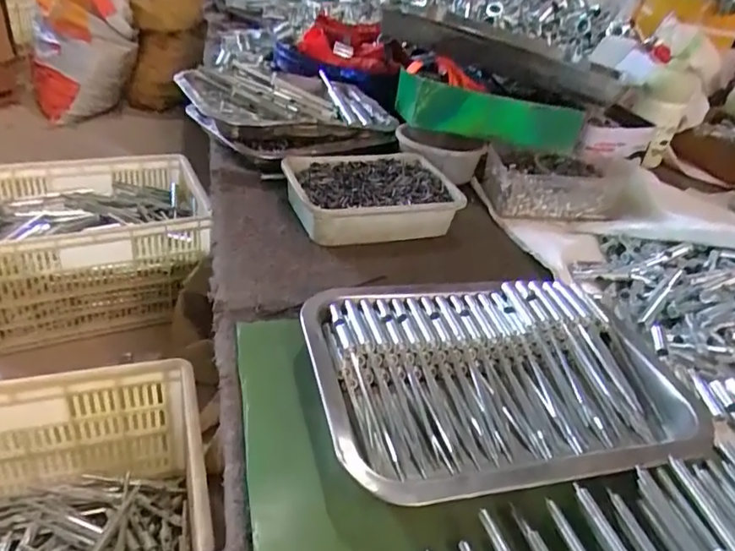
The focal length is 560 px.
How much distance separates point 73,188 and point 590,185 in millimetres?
1028

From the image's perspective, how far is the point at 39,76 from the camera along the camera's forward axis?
174.2cm

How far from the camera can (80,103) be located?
1.79 metres

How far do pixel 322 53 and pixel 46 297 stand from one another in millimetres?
696

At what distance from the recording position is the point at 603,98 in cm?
66.4

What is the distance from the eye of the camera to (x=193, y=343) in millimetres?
1128

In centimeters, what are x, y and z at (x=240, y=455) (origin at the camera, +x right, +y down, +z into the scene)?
(-7.9, 11.2, 34.8)

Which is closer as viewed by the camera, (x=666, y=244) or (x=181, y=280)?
(x=666, y=244)

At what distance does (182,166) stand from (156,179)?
0.229 feet

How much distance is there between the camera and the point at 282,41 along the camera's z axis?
81.7cm

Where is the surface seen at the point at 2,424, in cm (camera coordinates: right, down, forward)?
(-48.9, 20.0, 75.0)

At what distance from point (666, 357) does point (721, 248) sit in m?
0.16

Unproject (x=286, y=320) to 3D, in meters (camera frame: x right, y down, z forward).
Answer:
(-0.064, 0.036, 0.445)

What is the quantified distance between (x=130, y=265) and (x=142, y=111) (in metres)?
0.76

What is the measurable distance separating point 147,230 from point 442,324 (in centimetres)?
81.6

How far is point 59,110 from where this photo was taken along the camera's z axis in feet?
5.99

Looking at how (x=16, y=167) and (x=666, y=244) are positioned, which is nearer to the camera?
(x=666, y=244)

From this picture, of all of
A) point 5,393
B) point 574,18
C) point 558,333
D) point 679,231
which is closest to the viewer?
point 558,333

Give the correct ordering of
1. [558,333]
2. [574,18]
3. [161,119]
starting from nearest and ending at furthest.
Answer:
[558,333], [574,18], [161,119]

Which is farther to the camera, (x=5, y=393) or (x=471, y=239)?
(x=5, y=393)

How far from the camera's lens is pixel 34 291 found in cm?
103.5

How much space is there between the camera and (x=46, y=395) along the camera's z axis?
2.457 ft

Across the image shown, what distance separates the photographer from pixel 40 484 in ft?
2.71
